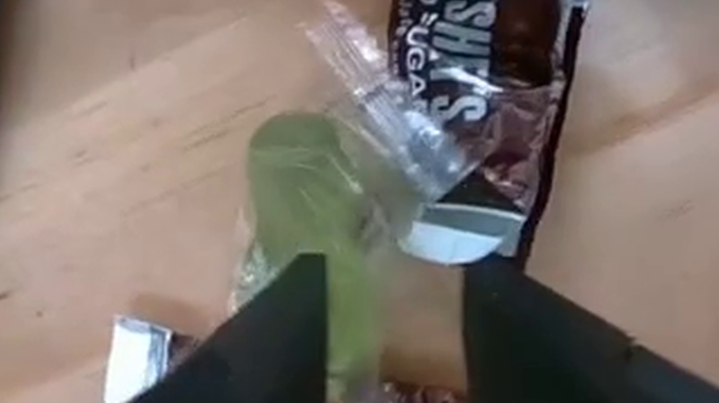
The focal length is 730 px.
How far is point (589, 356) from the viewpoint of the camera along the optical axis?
0.074 meters

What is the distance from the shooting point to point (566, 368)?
0.232ft

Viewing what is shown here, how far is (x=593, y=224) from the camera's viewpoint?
12.6cm

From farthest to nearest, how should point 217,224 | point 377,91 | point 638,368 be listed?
point 217,224, point 377,91, point 638,368

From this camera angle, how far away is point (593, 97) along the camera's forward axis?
120 millimetres

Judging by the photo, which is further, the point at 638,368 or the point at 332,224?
the point at 332,224

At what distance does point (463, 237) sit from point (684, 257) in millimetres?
43

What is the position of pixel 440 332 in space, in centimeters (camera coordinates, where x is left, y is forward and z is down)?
(-1.5, 13.4, 2.3)

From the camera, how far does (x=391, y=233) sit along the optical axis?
0.118 m

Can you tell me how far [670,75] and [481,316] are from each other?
5.4cm

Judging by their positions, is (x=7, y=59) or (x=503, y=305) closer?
(x=503, y=305)

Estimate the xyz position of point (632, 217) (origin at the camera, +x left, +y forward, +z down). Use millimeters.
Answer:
(-46, 125, 3)

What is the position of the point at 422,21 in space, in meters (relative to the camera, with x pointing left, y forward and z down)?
(-0.009, 0.106, -0.026)

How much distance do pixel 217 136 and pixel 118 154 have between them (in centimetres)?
1.9

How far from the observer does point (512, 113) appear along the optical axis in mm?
105

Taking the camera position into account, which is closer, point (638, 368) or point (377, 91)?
point (638, 368)

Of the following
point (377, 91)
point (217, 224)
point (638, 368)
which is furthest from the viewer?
point (217, 224)

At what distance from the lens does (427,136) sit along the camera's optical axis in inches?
4.20

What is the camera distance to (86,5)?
12.2 centimetres

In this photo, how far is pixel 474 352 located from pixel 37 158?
3.37 inches

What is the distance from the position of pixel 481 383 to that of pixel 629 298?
0.046m

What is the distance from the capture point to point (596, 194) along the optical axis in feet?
0.409

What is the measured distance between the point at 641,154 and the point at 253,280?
70 mm
